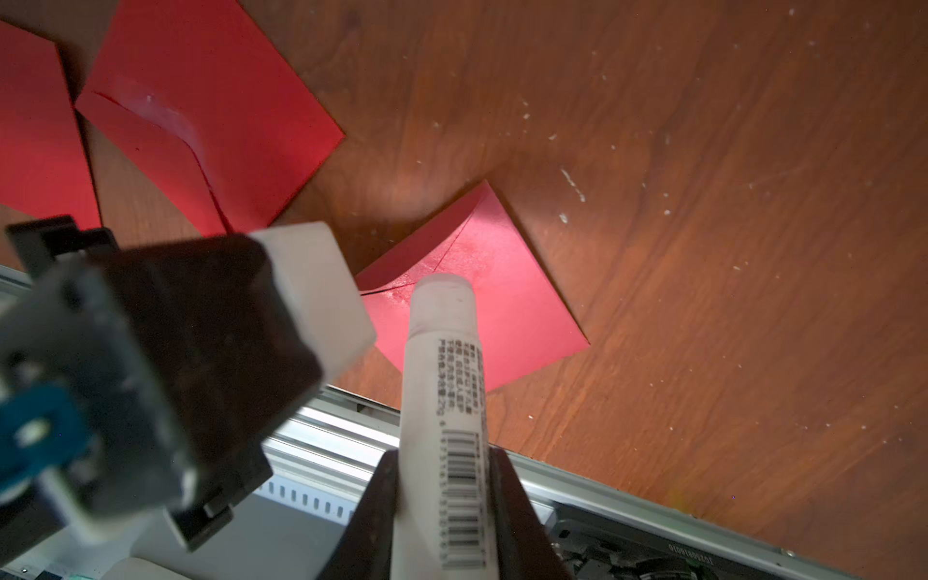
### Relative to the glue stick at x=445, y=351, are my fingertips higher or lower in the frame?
lower

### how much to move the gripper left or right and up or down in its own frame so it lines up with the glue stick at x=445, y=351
0.1 cm to the left, then 3.0 cm up

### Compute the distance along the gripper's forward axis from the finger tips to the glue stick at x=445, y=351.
1.3 cm

